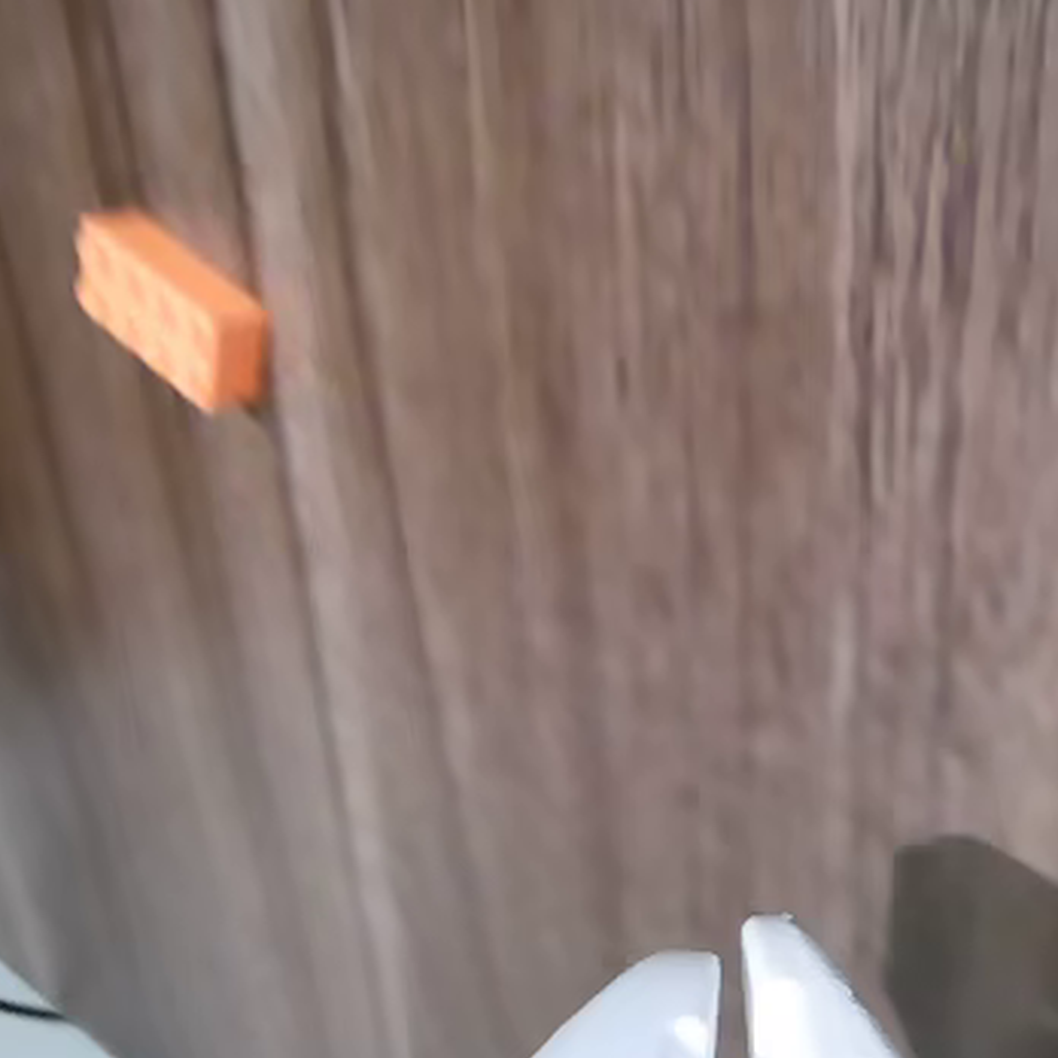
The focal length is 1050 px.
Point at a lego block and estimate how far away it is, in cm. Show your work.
Position in the image: (171, 314)
Opposite edges: (77, 230), (265, 384)
Size in pixels = sqrt((265 - 77)^2 + (384 - 230)^2) = 243 px
Actual size: about 4.1 cm
Depth = focal length * actual size / size in pixels = 1050 * 4.1 / 243 = 17.7 cm
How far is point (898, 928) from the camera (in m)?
0.135
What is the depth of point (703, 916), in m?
0.156
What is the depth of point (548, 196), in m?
0.130
